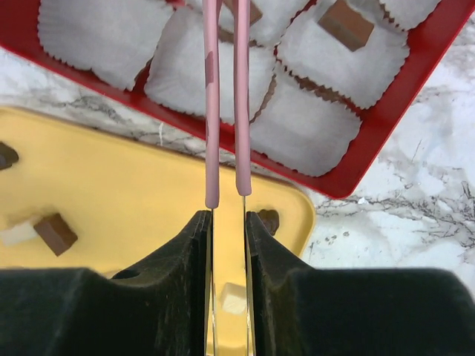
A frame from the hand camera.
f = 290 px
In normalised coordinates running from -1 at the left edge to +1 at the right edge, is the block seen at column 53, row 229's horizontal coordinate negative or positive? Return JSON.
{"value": "negative"}
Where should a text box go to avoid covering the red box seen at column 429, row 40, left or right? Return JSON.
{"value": "left"}
